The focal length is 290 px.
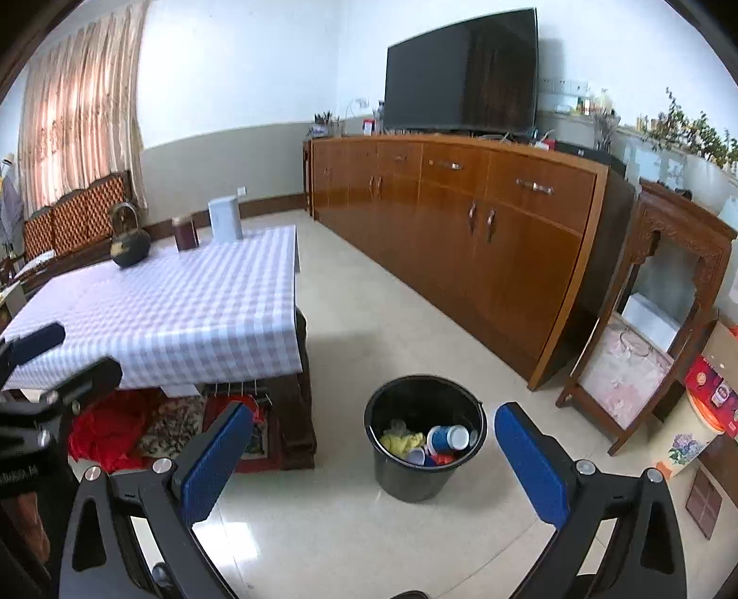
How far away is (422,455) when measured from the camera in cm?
52.8

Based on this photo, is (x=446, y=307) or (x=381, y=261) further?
(x=381, y=261)

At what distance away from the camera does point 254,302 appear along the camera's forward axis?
46.0cm

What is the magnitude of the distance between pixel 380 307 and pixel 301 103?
243.1 cm

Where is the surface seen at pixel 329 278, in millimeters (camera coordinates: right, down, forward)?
(-215, -114, 1557)

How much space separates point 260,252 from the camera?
0.664 m

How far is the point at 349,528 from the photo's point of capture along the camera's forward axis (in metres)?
0.499

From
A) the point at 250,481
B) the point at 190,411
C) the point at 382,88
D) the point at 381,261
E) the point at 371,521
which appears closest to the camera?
the point at 371,521

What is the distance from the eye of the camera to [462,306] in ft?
3.740

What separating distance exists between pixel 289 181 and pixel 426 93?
1.852m

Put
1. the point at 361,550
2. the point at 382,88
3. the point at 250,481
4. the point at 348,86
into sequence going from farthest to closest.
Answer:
the point at 348,86 > the point at 382,88 > the point at 250,481 > the point at 361,550

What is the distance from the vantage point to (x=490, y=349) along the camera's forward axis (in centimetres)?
104.0

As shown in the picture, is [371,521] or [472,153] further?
[472,153]

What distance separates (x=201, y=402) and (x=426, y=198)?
112.3cm

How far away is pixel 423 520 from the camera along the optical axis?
0.512 m

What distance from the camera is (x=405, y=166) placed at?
124.5cm

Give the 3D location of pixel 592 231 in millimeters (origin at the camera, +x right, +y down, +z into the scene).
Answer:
(585, -193, 580)

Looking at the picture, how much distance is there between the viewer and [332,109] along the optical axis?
2565mm

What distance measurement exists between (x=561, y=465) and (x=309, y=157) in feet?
8.983

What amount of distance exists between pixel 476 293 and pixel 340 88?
2640 millimetres

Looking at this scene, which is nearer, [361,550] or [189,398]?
[361,550]

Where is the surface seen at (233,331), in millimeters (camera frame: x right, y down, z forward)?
(-203, 46, 400)

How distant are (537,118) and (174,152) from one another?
288.3 centimetres
